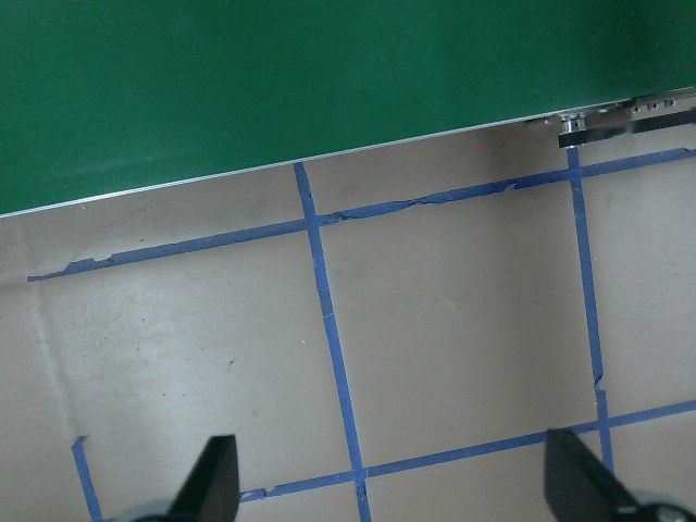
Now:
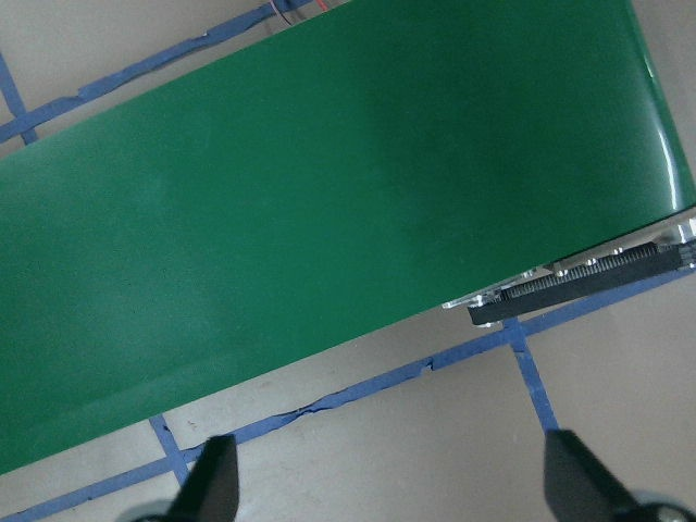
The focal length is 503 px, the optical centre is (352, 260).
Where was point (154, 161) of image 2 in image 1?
out of view
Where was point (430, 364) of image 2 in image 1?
[513, 184]
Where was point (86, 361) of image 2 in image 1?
[314, 99]
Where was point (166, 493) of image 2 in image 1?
[298, 246]
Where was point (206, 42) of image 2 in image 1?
out of view
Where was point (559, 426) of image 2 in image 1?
[589, 247]
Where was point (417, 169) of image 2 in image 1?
[568, 15]
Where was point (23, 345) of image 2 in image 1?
[270, 77]
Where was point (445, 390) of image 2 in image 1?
[519, 206]
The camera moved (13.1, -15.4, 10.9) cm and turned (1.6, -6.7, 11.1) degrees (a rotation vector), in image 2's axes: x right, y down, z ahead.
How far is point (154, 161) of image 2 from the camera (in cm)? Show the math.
In image 1: out of view, so can't triangulate
Estimated depth ≈ 24.6 cm
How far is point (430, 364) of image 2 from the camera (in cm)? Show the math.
In image 1: (513, 184)
Lens distortion: small
Without the rotation = (513, 184) rotated by (-1.6, 6.7, -11.1) degrees = (562, 159)
Disparity in y = 159 − 364 = -205 px
Pixels from centre = 159 − 260 = -101 px
Depth = (focal length × move down − pixels from centre × move ahead) ÷ disparity = (503 × (-15.4) − (-101) × 10.9) ÷ (-205) = (-7746.2 − (-1100.9)) ÷ (-205) = -6645.3 ÷ (-205) = 32.4 cm
